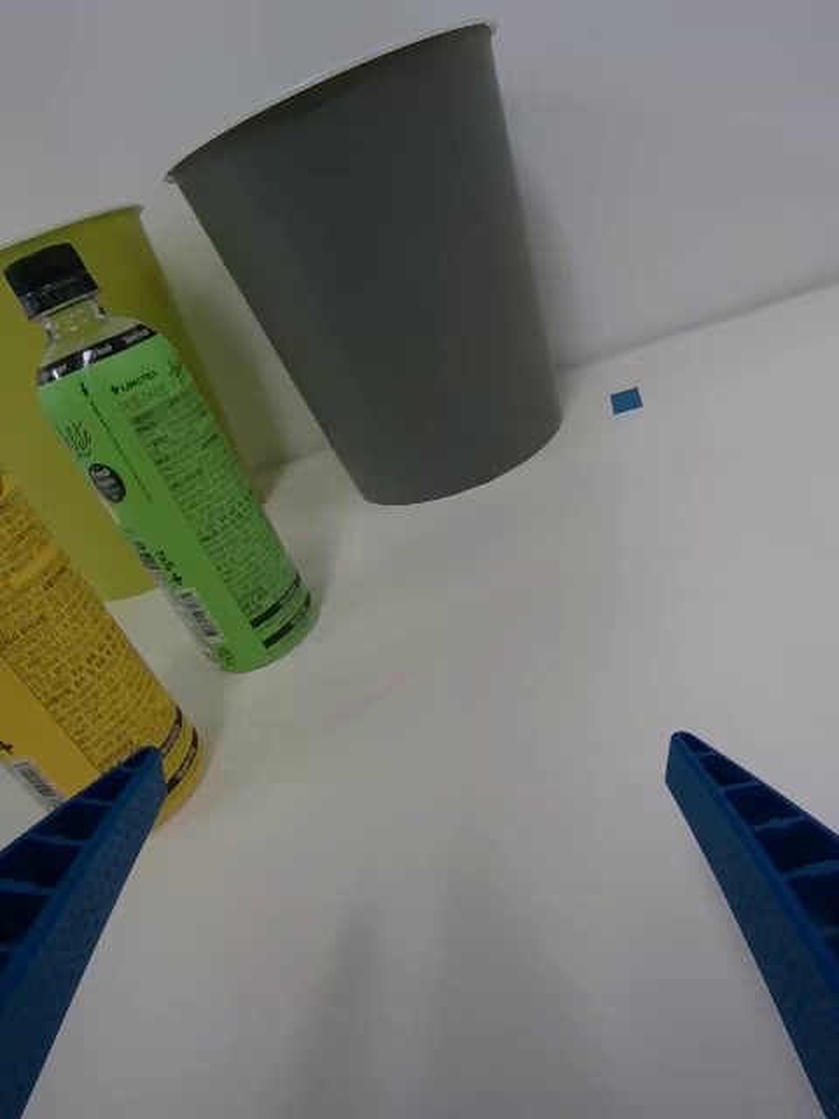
Find the true width of the green bottle. -> about 5.9 cm
How big is the green bottle along its longest side? -> about 20.4 cm
which one is more distant the gray bin or the green bottle -> the gray bin
